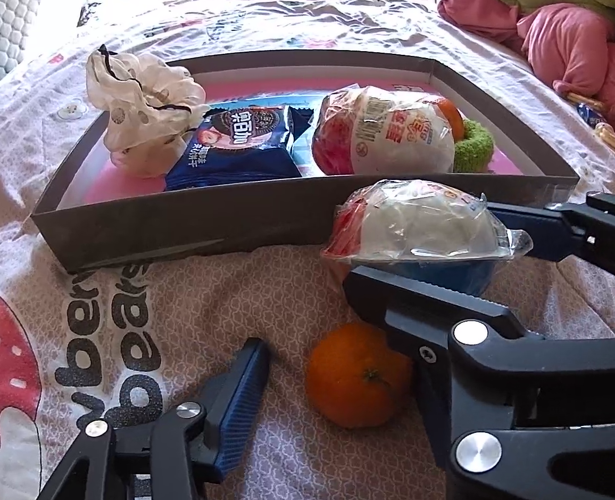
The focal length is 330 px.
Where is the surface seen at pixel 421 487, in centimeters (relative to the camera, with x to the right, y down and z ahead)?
(3.6, 8.0, 8.5)

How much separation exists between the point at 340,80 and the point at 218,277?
0.247 meters

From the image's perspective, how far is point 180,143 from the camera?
6.66 inches

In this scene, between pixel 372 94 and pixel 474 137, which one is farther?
pixel 474 137

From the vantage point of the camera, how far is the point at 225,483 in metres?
0.086

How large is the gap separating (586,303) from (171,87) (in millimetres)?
283

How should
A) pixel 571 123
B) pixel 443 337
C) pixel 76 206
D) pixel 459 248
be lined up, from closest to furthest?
1. pixel 443 337
2. pixel 459 248
3. pixel 76 206
4. pixel 571 123

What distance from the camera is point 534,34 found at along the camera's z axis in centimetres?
48.5

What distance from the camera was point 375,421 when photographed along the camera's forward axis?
95 mm

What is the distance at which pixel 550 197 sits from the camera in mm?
152

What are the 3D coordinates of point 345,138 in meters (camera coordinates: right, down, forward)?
(0.016, -0.050, 0.140)

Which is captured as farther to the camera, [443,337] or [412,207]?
[412,207]

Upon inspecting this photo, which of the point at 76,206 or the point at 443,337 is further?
the point at 76,206

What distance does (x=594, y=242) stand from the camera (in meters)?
0.083

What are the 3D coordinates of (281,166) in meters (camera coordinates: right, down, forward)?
(-0.013, -0.038, 0.149)

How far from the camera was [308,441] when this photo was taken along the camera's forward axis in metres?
0.098

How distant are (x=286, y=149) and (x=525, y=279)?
0.135 metres

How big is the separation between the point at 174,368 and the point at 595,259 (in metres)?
0.159

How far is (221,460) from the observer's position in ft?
0.214

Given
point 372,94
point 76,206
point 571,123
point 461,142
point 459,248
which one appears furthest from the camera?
point 571,123

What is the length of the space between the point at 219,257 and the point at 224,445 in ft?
0.277

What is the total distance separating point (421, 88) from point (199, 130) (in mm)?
236

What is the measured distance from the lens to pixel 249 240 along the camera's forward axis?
14.4 centimetres
